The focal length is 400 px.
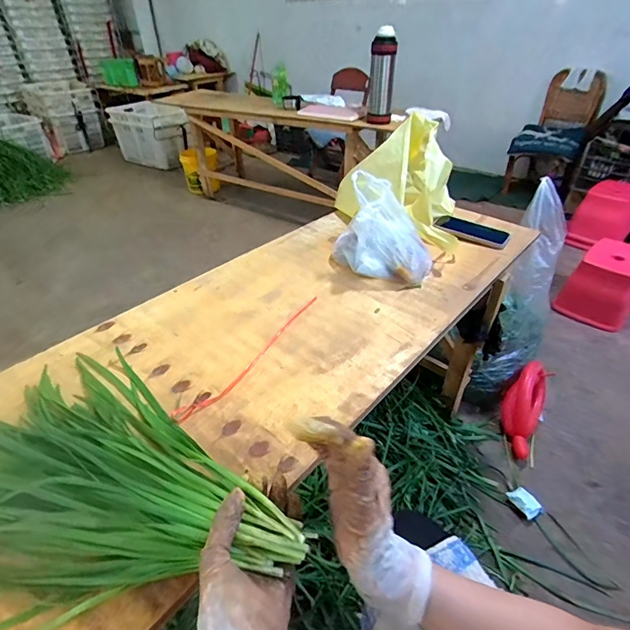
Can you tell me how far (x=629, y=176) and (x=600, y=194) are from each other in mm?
290

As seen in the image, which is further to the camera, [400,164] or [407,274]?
[400,164]

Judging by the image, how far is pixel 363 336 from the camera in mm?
656

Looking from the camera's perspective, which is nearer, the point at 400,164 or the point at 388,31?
the point at 400,164

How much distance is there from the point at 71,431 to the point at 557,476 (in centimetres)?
118.2

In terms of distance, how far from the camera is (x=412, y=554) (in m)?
0.352

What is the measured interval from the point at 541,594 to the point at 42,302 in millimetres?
2158

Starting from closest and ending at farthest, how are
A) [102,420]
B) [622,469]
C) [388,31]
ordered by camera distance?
[102,420], [622,469], [388,31]

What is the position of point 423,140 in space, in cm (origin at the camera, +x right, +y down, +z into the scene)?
(26.8, -43.1, 100.0)

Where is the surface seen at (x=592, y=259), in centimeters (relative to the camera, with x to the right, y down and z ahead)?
(105.8, -21.3, 153.9)

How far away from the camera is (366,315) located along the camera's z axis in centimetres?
70.6

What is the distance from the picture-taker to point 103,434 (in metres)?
0.490

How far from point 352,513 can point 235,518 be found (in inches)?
4.07

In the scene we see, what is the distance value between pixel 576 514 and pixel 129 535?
1107mm

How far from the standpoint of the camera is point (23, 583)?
1.228 ft

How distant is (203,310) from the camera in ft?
2.366

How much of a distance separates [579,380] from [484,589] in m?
1.268

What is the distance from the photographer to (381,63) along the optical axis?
182.5 centimetres

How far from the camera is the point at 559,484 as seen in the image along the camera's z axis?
1090 mm

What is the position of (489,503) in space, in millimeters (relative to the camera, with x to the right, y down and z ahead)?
(451, 487, 1043)

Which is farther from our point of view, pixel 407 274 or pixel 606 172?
pixel 606 172

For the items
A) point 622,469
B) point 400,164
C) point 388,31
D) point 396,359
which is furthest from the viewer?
point 388,31

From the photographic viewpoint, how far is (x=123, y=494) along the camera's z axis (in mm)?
392
